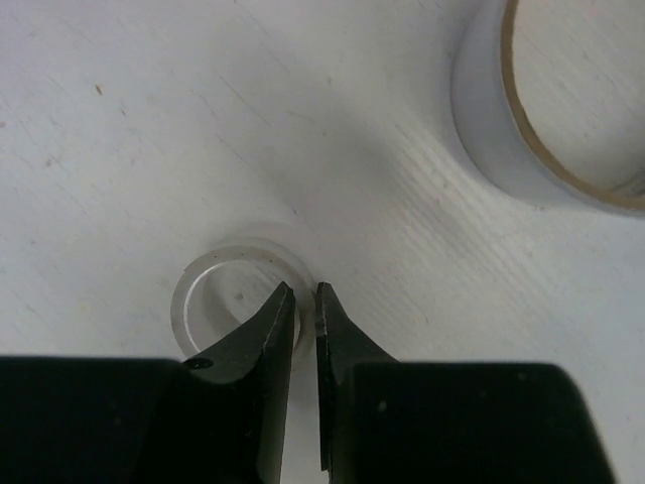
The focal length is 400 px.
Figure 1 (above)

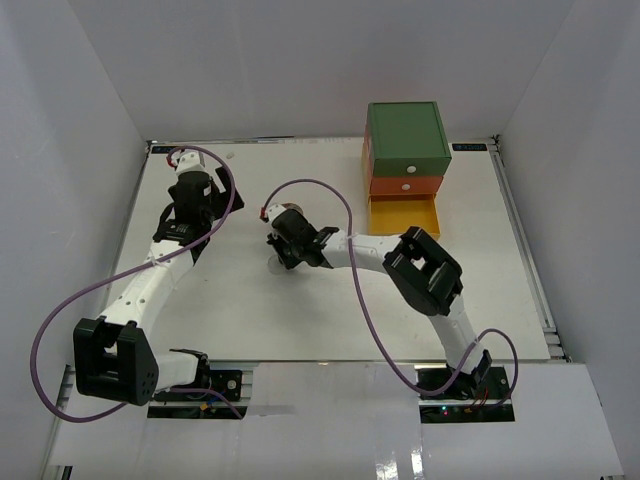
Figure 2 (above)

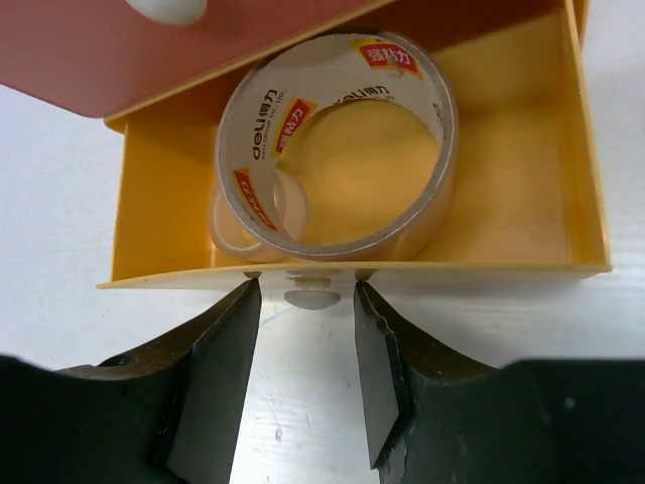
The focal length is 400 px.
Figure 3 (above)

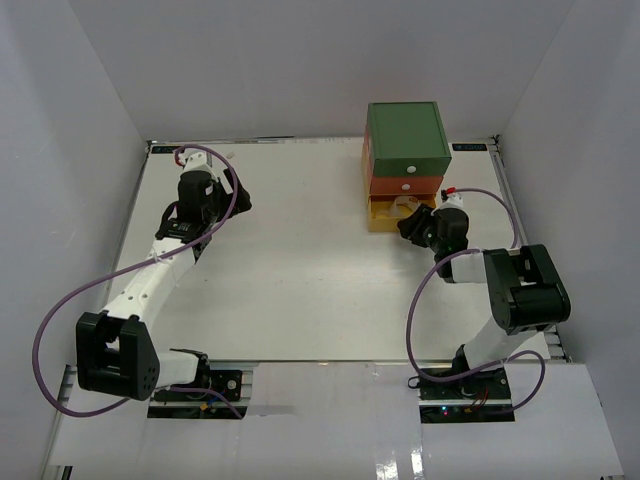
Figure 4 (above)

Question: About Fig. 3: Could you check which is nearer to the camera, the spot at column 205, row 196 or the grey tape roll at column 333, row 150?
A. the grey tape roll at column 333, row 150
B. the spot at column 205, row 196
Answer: A

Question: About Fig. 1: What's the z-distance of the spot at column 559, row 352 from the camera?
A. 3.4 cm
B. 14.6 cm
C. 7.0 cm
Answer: B

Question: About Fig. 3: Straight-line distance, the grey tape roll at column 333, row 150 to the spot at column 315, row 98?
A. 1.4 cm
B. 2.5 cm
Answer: B

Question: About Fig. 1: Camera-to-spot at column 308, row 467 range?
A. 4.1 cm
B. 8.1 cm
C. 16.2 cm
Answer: C

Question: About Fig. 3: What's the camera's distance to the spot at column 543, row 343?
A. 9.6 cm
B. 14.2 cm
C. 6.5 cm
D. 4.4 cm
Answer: B

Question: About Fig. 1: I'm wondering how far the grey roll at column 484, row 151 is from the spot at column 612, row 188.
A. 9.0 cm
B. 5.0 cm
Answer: B

